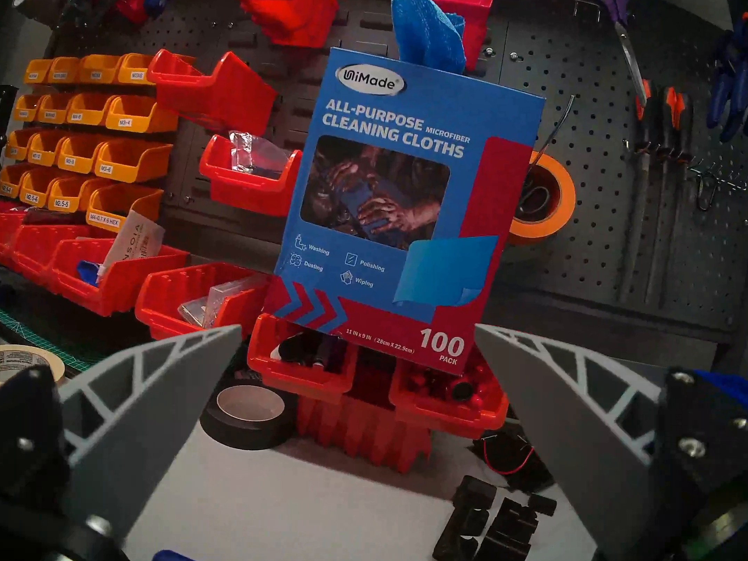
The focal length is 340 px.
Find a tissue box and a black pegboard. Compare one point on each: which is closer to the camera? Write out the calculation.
Tissue box: at (412, 170), depth ≈ 26.7 cm
Black pegboard: at (570, 53), depth ≈ 44.0 cm
Depths: 26.7 < 44.0
Closer: tissue box
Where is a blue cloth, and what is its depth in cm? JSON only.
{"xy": [427, 34], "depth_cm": 27.4}
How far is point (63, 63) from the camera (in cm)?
52.3
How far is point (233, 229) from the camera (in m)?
0.526
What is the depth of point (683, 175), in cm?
38.7
